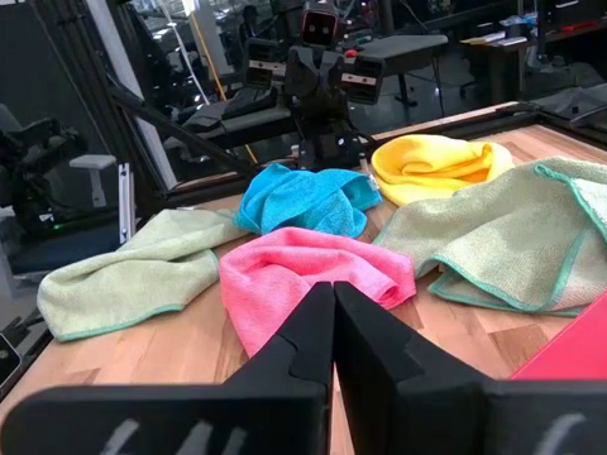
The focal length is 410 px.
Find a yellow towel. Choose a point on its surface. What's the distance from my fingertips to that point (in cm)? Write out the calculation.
Where the fingertips would meet: pixel (336, 299), depth ≈ 10.9 cm
Yellow towel: pixel (425, 166), depth ≈ 56.3 cm
Ahead = object depth - fingertip depth = 56.3 - 10.9 = 45.4 cm
Right of the fingertips ≈ 16.7 cm
Down from the fingertips ≈ -10.6 cm
Total distance = sqrt(ahead^2 + right^2 + down^2) = sqrt(45.4^2 + 16.7^2 + (-10.6)^2) = 49.5 cm
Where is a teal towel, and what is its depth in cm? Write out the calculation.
Pixel: (319, 201)
Edge pixels: (243, 198), (379, 202)
Apparent span = sqrt((379 - 243)^2 + (202 - 198)^2) = 136 px
True span ≈ 18.8 cm
Depth = focal length * true span / apparent span = 410 * 18.8 / 136 = 56.7 cm
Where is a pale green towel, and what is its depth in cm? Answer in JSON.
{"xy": [540, 233], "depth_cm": 37.5}
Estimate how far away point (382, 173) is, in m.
0.590
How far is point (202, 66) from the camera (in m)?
3.385
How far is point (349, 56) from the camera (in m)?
0.567
